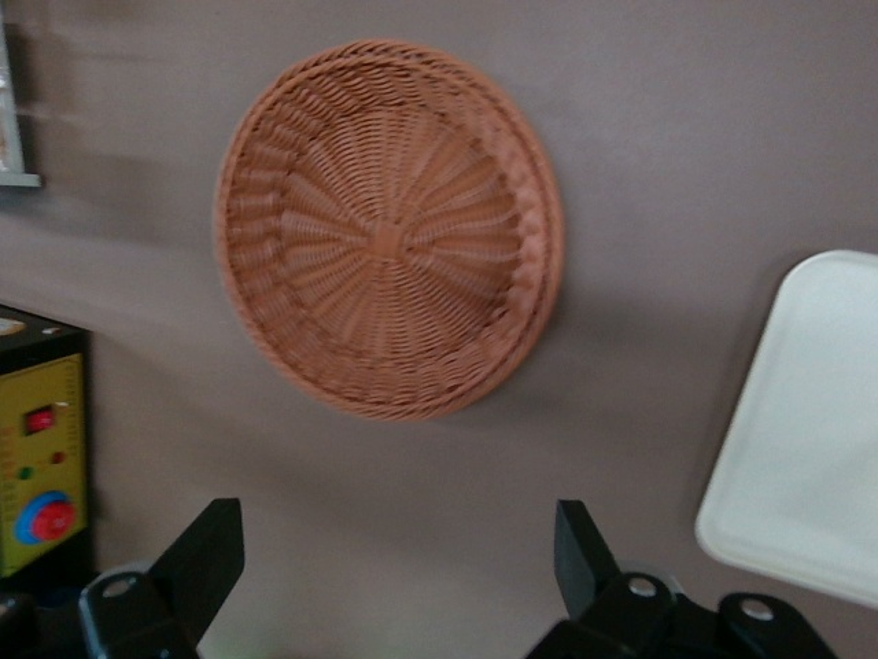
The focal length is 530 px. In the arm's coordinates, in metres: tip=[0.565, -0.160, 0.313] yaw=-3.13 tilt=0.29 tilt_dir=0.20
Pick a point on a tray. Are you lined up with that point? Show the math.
Tray: pixel (810, 440)
Where the gripper would land: (518, 334)
Error right in the image ≈ 0.223 m
Error up in the image ≈ -0.086 m
Image right, in the arm's axes = (cos(yaw), sin(yaw)) = (cos(-3.13), sin(-3.13)) = (-1.000, -0.012)
Image up, in the arm's axes = (-sin(yaw), cos(yaw)) = (0.012, -1.000)
Move = error right × image right + error up × image up = 0.223 × (-1.000, -0.012) + (-0.086) × (0.012, -1.000) = (-0.224, 0.083) m
Goal = tip + move = (0.565, -0.160) + (-0.224, 0.083) = (0.341, -0.077) m
Length of the move = √((-0.224)² + 0.083²) = 0.239 m
Lined up (within 0.02 m)? 0.239 ≥ 0.02, so no
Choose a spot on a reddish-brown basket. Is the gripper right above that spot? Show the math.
Reddish-brown basket: pixel (388, 227)
Where the gripper would land: (518, 334)
Error right in the image ≈ -0.117 m
Error up in the image ≈ 0.078 m
Image right, in the arm's axes = (cos(yaw), sin(yaw)) = (cos(-3.13), sin(-3.13)) = (-1.000, -0.012)
Image up, in the arm's axes = (-sin(yaw), cos(yaw)) = (0.012, -1.000)
Move = error right × image right + error up × image up = -0.117 × (-1.000, -0.012) + 0.078 × (0.012, -1.000) = (0.118, -0.077) m
Goal = tip + move = (0.565, -0.160) + (0.118, -0.077) = (0.683, -0.237) m
Length of the move = √(0.118² + (-0.077)²) = 0.141 m
Lined up (within 0.02 m)? 0.141 ≥ 0.02, so no
